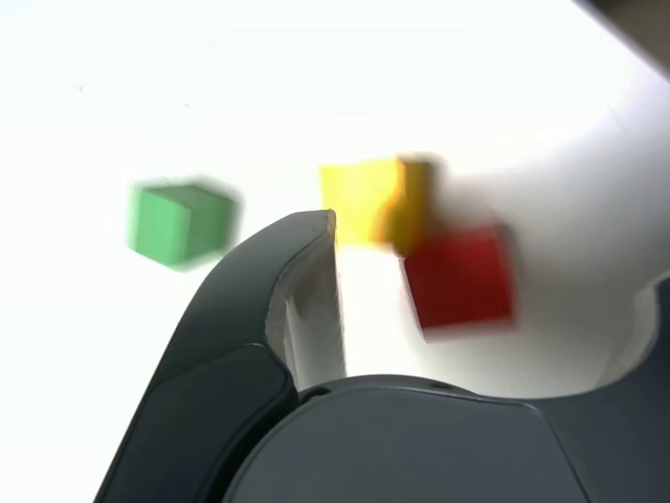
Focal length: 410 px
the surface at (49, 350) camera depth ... 0.382 meters.
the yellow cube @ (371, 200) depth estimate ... 0.181 meters.
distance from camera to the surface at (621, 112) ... 0.166 meters.
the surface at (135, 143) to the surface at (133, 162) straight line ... 0.014 meters.
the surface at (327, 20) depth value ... 0.210 meters.
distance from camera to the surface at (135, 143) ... 0.283 meters.
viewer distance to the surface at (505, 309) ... 0.171 meters.
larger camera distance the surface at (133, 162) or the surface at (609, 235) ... The surface at (133, 162).
